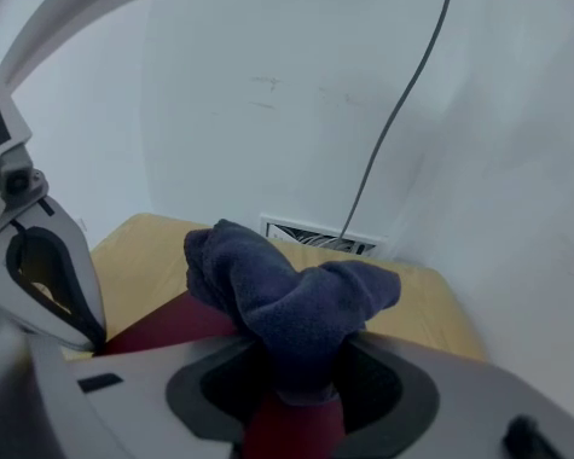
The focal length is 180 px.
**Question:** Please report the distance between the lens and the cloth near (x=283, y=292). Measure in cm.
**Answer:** 9.0 cm from the camera.

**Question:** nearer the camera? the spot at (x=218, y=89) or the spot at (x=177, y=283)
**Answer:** The nearer one is the spot at (x=177, y=283).

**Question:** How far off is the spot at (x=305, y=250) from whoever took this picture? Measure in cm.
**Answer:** The spot at (x=305, y=250) sits about 29.3 cm away.

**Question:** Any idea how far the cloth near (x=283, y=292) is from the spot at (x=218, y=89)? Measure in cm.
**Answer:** Around 41.0 cm, point to point.

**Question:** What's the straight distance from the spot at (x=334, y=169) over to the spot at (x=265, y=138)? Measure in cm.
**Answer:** roughly 15.8 cm

